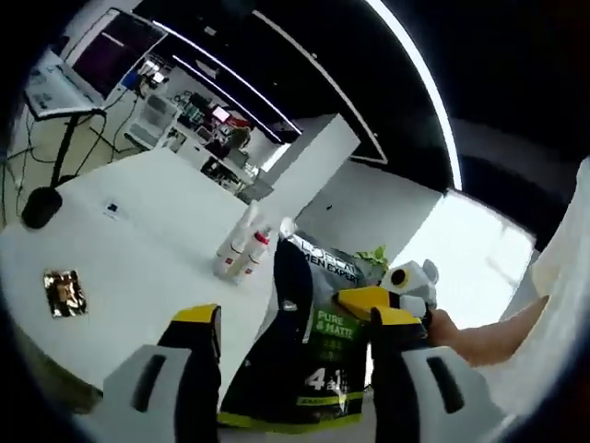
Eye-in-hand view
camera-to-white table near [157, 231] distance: 13.4 inches
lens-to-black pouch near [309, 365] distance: 3.9 inches
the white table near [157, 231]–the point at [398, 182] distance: 136.7 inches
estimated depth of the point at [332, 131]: 115.6 inches
